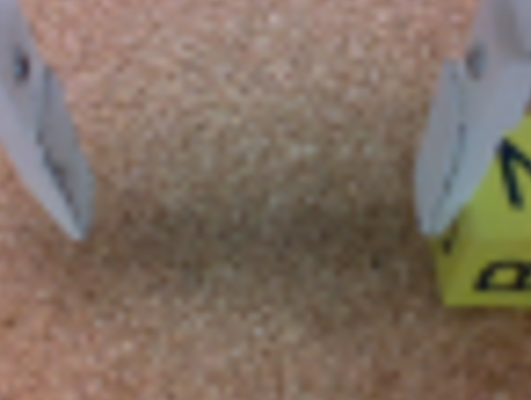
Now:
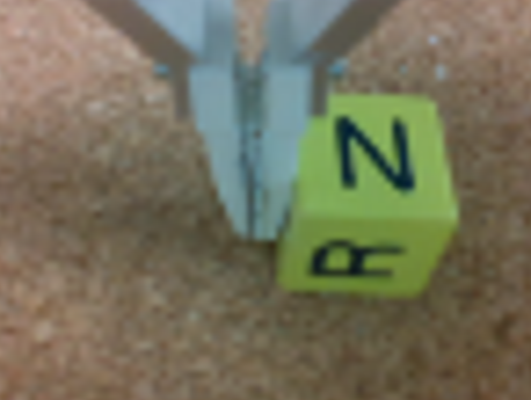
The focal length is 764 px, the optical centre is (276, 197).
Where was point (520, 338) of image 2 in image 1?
out of view
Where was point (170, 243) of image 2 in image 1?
out of view
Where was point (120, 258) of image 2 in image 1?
out of view
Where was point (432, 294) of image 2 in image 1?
out of view
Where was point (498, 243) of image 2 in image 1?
out of view
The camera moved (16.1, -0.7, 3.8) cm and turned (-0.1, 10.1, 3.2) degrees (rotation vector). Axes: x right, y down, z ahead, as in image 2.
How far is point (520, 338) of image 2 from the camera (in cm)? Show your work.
Same point in image 1: out of view, so can't triangulate
Estimated depth ≈ 18.2 cm
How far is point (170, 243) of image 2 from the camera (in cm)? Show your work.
Same point in image 1: out of view, so can't triangulate
Estimated depth ≈ 19.0 cm
